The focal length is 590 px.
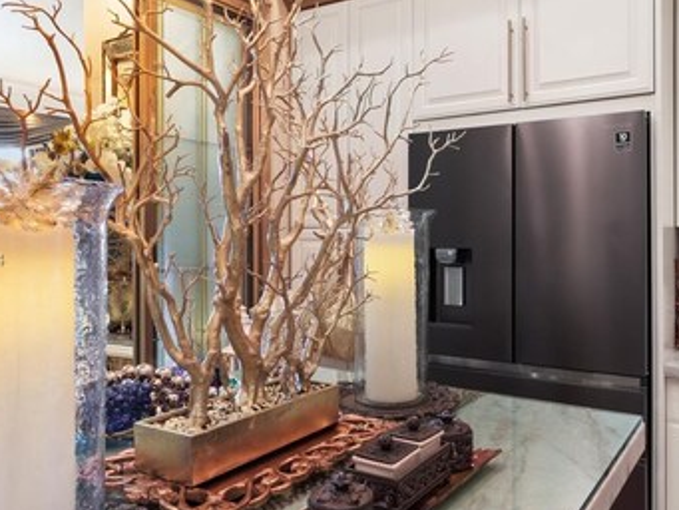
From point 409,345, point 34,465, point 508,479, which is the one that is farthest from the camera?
point 409,345

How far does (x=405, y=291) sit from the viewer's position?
1161 mm

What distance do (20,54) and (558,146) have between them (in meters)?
1.70

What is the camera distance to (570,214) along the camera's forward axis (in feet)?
6.59

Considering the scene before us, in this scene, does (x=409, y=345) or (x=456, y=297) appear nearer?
(x=409, y=345)

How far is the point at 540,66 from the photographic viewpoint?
2.17 metres

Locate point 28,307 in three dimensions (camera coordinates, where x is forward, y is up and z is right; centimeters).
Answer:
(60, -5, -30)

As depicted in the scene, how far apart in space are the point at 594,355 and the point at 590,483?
122cm

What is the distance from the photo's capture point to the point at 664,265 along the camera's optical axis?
193 centimetres

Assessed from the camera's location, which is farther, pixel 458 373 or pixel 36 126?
pixel 458 373

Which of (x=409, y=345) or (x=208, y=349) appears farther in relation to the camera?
(x=409, y=345)

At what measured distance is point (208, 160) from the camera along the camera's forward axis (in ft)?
8.99

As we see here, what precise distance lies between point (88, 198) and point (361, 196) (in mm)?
539

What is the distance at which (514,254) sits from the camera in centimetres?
213

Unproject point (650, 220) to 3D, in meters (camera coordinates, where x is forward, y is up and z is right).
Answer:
(1.89, 0.12, 1.04)

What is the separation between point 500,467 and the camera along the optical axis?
92 centimetres

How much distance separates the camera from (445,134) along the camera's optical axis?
2.39 meters

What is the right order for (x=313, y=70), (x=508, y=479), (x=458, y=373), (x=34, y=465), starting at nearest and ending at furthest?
(x=34, y=465), (x=508, y=479), (x=458, y=373), (x=313, y=70)

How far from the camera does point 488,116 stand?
2304 millimetres

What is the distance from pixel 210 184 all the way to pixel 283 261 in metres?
1.82

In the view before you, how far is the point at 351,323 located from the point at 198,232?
4.66 ft

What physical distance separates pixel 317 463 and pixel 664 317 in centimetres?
160

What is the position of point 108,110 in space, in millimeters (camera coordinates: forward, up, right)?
(1356, 319, -505)
